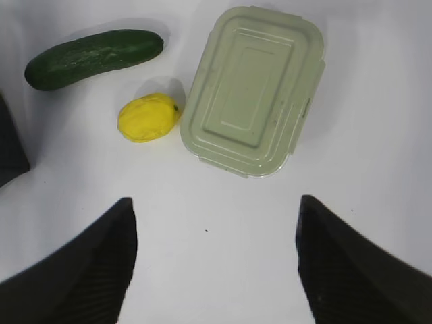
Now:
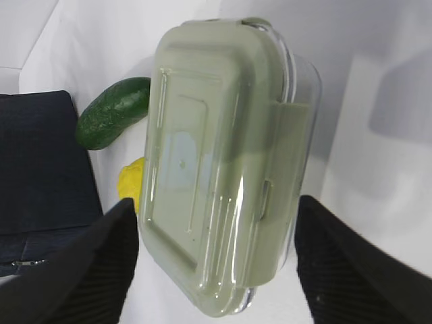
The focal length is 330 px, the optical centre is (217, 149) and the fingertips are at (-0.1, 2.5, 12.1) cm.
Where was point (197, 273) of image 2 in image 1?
[260, 149]
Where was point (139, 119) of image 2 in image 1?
[130, 66]
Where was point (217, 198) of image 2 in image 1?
[286, 103]
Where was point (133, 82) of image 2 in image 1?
[141, 33]
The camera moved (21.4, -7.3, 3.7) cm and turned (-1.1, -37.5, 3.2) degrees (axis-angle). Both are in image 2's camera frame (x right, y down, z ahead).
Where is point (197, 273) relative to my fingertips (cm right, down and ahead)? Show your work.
Same point in image 1: (260, 149)
Lens distortion: small
With the camera's turn undone = (260, 149) rotated by (1.1, 37.5, -3.2) degrees = (546, 130)
Shift in x = 546 − 197 = 349 px
Pixels from centre = 546 − 217 = 329 px
Depth = (focal length × move right − pixels from centre × move ahead) ÷ shift = (330 × 21.4 − 329 × 3.7) ÷ 349 = (7062 − 1217.3) ÷ 349 = 5844.7 ÷ 349 = 16.7 cm
Right of the camera = (x − centre x) × depth ÷ focal length = (197 − 217) × 16.7 ÷ 330 = -1.0 cm
Down from the camera = (y − centre y) × depth ÷ focal length = (273 − 149) × 16.7 ÷ 330 = 6.3 cm
Offset = (right, down, depth) − fingertips = (-1.0, 6.3, 16.7) − (-0.1, 2.5, 12.1) = (-0.9, 3.8, 4.6) cm
Would the fingertips close on that exact spot? no
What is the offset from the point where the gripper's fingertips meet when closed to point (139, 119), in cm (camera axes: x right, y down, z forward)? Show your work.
Same point in image 1: (130, 66)
Lens distortion: small
With the camera's turn undone = (130, 66) rotated by (1.1, 37.5, -3.2) degrees = (350, 54)
Shift in x = 350 − 139 = 211 px
Pixels from centre = 350 − 217 = 133 px
Depth = (focal length × move right − pixels from centre × move ahead) ÷ shift = (330 × 21.4 − 133 × 3.7) ÷ 211 = (7062 − 492.1) ÷ 211 = 6569.9 ÷ 211 = 31.1 cm
Right of the camera = (x − centre x) × depth ÷ focal length = (139 − 217) × 31.1 ÷ 330 = -7.4 cm
Down from the camera = (y − centre y) × depth ÷ focal length = (119 − 149) × 31.1 ÷ 330 = -2.8 cm
Offset = (right, down, depth) − fingertips = (-7.4, -2.8, 31.1) − (-0.1, 2.5, 12.1) = (-7.3, -5.3, 19.0) cm
Would the fingertips close on that exact spot? no
